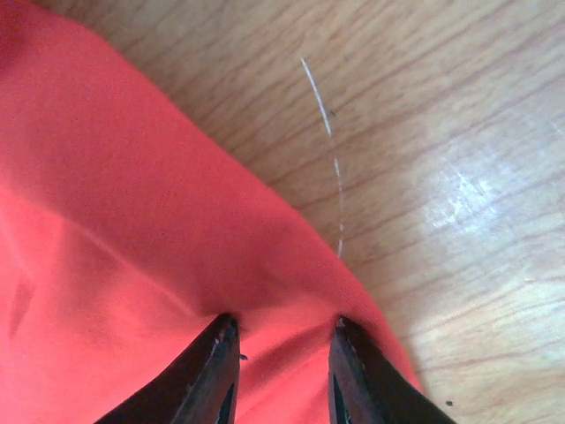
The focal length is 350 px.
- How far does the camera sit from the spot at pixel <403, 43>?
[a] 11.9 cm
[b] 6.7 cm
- [b] 6.7 cm
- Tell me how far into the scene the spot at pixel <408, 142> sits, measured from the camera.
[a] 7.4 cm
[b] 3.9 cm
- [a] 7.4 cm
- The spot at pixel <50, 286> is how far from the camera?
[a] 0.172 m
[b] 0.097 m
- [b] 0.097 m
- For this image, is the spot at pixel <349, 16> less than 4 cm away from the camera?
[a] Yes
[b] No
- [b] No
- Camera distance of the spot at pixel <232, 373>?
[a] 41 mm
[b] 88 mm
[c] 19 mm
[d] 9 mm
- [b] 88 mm
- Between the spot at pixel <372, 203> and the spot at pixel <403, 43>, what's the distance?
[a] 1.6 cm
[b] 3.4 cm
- [b] 3.4 cm
